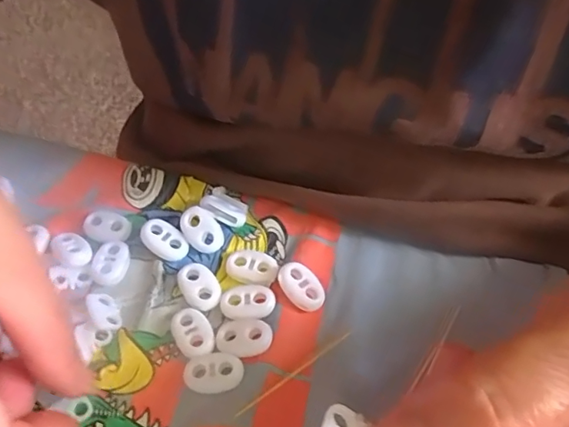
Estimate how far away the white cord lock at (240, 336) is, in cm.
19.8
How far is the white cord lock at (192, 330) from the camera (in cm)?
20.1
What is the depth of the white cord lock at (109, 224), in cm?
23.3
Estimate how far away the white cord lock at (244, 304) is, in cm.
20.5
